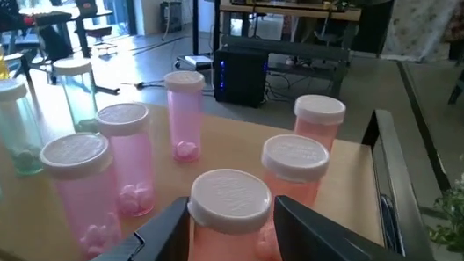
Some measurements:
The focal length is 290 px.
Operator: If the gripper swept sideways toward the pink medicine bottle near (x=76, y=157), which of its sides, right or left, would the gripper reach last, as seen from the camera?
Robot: left
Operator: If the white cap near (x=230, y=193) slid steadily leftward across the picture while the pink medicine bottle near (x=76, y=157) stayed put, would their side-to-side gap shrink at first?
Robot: yes
